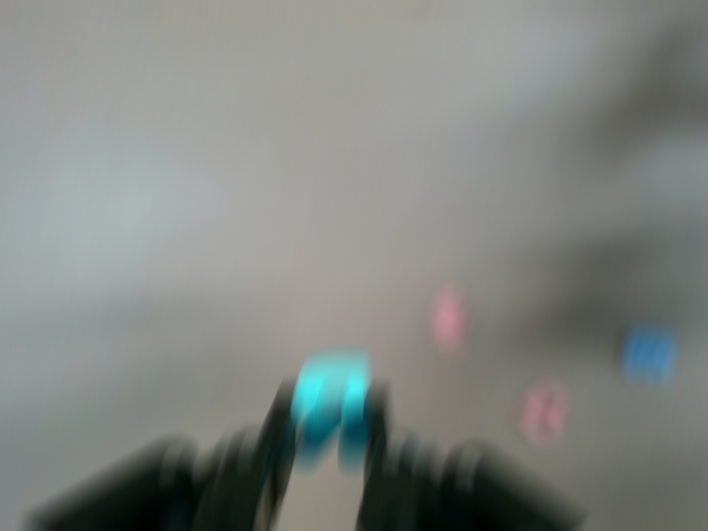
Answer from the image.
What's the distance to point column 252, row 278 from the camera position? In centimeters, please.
I'd estimate 36.5 centimetres.
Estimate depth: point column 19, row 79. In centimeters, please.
I'd estimate 34.8 centimetres.
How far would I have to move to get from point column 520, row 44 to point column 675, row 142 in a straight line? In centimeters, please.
Just about 15.1 centimetres.
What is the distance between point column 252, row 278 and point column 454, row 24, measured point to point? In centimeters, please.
Around 26.3 centimetres, point to point.
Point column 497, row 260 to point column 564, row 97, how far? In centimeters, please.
Around 14.2 centimetres.
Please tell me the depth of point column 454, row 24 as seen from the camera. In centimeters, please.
It's 34.0 centimetres away.
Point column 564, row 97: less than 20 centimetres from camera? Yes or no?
No.
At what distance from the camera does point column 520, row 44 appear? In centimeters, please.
It's 34.2 centimetres away.
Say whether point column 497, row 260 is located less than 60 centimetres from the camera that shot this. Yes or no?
Yes.
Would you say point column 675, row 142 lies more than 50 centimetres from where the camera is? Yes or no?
No.
